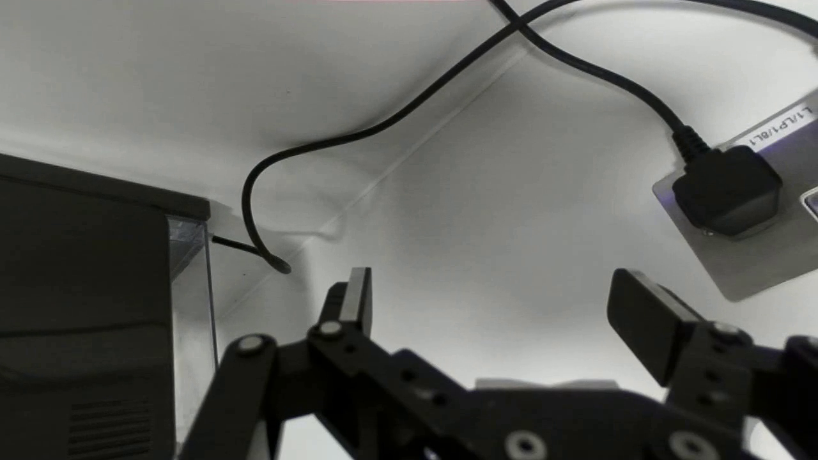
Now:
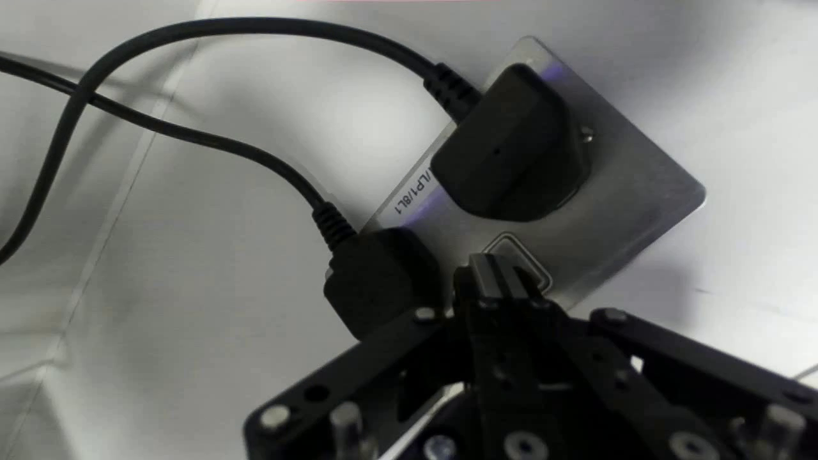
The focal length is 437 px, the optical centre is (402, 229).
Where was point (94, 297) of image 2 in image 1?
[388, 189]
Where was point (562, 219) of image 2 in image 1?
out of view
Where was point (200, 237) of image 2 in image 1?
[522, 151]
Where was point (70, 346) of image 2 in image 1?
[345, 225]
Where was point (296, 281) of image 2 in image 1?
[616, 190]
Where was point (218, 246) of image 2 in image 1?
[539, 159]
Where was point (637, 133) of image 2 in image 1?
out of view
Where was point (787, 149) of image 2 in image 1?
out of view
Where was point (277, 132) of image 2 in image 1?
[638, 77]
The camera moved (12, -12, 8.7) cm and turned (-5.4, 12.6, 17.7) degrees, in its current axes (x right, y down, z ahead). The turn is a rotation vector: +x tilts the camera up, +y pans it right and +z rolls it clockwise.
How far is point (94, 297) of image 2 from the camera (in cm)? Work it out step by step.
Same point in image 1: (388, 189)
Lens distortion: small
Without the rotation = (388, 189) rotated by (5.4, -12.6, -17.7) degrees = (271, 167)
Disparity in x = 271 − 94 = 177 px
Pixels from centre = 271 − 402 = -131 px
Depth = (focal length × move right − pixels from centre × move ahead) / disparity = (437 × 12 − (-131) × 8.7) / 177 = (5244 − (-1139.7)) / 177 = 6383.7 / 177 = 36.1 cm
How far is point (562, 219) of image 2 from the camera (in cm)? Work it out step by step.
Same point in image 1: out of view, so can't triangulate
Estimated depth ≈ 16.4 cm
